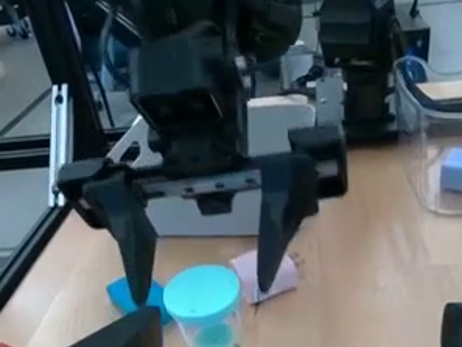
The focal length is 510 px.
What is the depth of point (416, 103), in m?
0.464
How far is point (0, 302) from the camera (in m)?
0.462
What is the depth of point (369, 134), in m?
0.611
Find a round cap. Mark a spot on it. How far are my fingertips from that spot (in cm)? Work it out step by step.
Where the fingertips would meet: at (309, 328), depth ≈ 10.9 cm
Round cap: at (203, 288), depth ≈ 28.7 cm
Ahead = object depth − fingertip depth = 28.7 − 10.9 = 17.8 cm
Right of the fingertips ≈ -4.3 cm
Down from the fingertips ≈ 0.8 cm
Total distance = √(ahead² + right² + down²) = √(17.8² + (-4.3)² + 0.8²) = 18.3 cm
